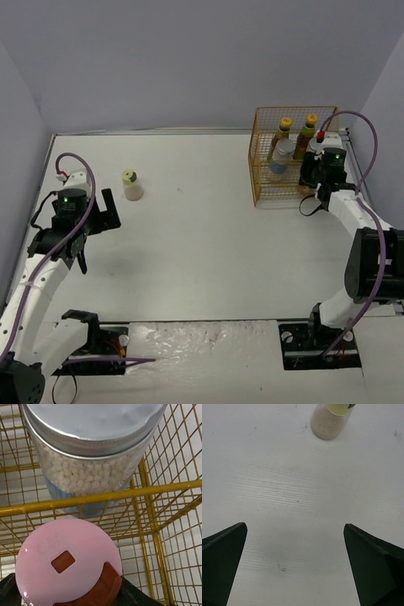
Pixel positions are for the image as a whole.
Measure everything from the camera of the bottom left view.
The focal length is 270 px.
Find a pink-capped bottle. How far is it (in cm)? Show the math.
Location: (67, 567)
Edges: (16, 571), (121, 571)
Size in pixels = 121 − 16 = 105 px
True size ≈ 4.6 cm
Distance = focal length × true size ÷ size in pixels = 270 × 4.6 ÷ 105 = 11.8 cm
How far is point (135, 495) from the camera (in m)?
0.122
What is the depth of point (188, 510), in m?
0.171
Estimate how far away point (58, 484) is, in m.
0.144
